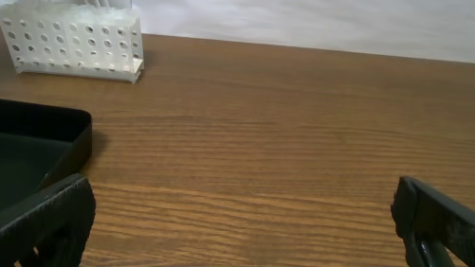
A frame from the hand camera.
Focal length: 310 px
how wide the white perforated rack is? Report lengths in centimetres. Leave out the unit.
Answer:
10.2
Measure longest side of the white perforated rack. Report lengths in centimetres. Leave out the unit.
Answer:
18.5
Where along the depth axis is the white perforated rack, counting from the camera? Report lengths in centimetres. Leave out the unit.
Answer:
43.2
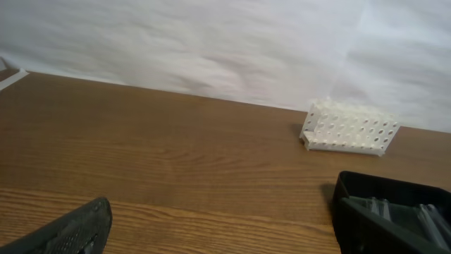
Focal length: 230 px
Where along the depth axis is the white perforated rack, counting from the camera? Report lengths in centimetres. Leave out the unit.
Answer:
45.8
